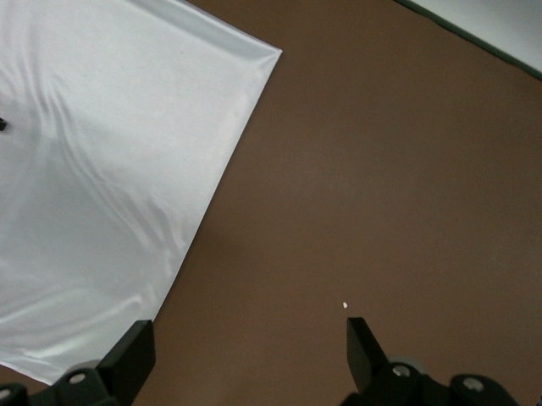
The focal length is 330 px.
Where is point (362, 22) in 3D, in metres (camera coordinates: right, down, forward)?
(0.155, -0.318, 0.568)

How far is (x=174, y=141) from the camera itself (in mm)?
560

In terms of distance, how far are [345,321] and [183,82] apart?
51.3 cm

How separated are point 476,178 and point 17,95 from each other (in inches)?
31.90

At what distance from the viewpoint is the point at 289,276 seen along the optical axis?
58.9 cm

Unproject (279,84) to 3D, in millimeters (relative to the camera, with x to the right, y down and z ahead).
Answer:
(12, -208, 566)

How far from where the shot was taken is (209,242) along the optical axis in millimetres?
576

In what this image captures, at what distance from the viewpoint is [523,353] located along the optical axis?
62.9 centimetres

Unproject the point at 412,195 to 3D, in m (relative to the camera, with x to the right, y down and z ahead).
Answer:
(0.252, -0.016, 0.594)

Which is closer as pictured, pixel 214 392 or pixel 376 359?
pixel 376 359

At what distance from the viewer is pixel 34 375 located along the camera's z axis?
1.868 feet

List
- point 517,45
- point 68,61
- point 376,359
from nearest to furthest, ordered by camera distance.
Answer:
point 376,359, point 68,61, point 517,45

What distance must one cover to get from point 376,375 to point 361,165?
506 millimetres

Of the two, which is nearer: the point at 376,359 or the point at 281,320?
the point at 376,359

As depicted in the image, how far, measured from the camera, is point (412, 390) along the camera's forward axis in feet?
0.312

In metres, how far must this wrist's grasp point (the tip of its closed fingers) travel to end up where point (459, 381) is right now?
0.094

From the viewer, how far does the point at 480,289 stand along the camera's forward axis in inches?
24.18

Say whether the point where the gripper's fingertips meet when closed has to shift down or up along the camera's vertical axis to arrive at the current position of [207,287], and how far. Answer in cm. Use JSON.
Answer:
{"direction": "down", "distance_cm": 8.7}

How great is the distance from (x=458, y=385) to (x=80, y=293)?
61.9cm

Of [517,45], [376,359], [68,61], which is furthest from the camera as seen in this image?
[517,45]

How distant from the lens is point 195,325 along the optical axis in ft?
1.914

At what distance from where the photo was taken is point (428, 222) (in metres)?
0.599

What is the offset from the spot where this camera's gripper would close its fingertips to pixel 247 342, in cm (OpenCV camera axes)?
(-3.5, 19.2, 42.8)

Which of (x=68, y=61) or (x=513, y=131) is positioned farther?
(x=513, y=131)

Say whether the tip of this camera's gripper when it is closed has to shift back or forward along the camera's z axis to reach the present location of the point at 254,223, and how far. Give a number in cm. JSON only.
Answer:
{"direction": "forward", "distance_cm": 41.5}

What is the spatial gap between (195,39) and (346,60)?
26.3 cm

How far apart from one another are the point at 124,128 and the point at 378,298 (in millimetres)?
539
